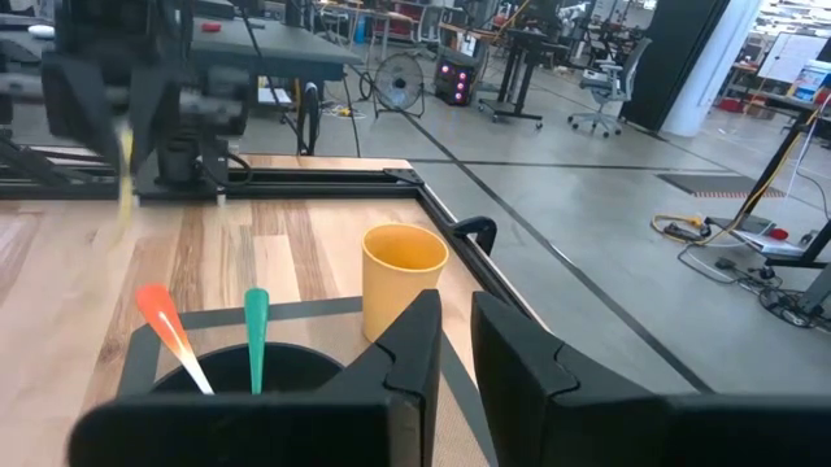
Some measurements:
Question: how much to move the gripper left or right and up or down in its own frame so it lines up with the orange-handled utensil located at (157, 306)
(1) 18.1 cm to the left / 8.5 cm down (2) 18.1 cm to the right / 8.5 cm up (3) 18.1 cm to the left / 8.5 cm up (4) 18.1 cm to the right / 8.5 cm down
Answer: 1

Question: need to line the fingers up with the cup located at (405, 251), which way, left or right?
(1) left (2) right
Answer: 1

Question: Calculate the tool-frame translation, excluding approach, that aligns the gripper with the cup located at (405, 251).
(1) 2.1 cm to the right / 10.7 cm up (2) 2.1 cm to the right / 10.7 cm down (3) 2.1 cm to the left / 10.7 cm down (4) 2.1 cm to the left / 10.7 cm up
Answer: 3

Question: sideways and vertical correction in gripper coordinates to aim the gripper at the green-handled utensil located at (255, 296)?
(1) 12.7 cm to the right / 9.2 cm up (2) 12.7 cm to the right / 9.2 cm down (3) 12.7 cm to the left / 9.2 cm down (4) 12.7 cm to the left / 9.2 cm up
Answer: 3

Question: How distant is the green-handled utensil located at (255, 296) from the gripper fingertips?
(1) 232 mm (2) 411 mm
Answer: 1

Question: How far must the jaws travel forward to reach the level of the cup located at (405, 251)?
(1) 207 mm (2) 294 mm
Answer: 2

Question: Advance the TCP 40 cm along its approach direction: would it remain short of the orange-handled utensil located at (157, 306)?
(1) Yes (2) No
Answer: 2

